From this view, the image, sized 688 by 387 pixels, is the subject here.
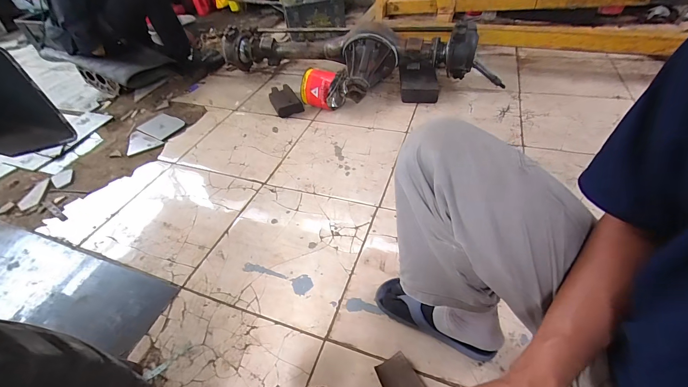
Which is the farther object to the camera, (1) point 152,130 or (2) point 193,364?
(1) point 152,130

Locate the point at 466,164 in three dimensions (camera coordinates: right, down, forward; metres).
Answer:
(0.144, -0.034, 0.354)

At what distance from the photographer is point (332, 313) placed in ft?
2.288

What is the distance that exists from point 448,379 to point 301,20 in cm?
189.9

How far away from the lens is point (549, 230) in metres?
0.362

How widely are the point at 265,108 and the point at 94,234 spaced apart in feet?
2.662

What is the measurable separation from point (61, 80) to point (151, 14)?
2.537ft

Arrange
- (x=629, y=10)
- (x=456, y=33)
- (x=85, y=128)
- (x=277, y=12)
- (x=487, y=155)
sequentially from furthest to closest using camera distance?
(x=277, y=12) → (x=629, y=10) → (x=85, y=128) → (x=456, y=33) → (x=487, y=155)

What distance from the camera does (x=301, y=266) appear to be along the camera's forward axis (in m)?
0.795

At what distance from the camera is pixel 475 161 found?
0.355m

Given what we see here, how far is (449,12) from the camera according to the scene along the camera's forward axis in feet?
5.207

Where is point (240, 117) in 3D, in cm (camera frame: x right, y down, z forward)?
(-47.1, -34.5, 137.5)

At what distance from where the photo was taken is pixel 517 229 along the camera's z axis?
364 mm

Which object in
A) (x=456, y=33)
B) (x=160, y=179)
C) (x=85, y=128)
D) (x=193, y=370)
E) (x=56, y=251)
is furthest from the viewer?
(x=85, y=128)

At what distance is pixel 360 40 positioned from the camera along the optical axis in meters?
1.315

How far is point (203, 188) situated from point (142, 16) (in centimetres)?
103.8

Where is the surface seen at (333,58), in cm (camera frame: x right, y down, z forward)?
(-5.2, -67.3, 150.0)

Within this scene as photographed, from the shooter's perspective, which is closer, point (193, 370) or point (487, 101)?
point (193, 370)

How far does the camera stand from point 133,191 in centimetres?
104.6

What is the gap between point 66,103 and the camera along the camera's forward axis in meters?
1.533

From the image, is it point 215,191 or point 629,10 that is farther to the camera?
point 629,10

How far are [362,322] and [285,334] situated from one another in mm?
175

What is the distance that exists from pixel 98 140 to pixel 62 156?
0.145m
